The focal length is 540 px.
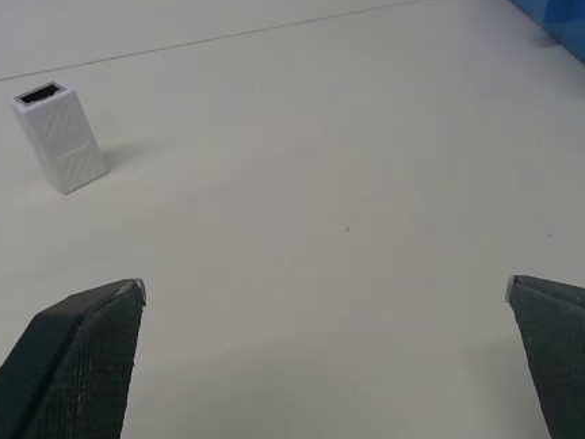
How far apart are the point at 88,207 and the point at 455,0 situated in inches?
8.88

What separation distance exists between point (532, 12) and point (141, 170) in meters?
0.186

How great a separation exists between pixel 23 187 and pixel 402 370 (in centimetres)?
15.8

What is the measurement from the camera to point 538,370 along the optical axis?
9.0 centimetres

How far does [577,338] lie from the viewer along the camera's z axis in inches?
3.06

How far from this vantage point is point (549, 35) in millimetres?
247

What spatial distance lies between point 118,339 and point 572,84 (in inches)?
7.93

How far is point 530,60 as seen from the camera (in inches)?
9.16

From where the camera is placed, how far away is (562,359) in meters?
0.082

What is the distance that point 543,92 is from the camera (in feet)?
0.690

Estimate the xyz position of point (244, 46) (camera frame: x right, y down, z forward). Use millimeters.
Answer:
(-25, -88, 276)

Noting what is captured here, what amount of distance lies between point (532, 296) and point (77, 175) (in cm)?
15.9

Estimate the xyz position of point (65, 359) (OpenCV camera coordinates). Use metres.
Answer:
(-0.029, 0.018, 0.067)

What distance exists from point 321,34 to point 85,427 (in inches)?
9.62

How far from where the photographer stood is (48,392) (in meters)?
0.062

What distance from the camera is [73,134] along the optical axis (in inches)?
7.49

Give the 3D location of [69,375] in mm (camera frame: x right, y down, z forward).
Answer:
(-29, 20, 67)

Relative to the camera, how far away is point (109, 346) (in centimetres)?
8.2
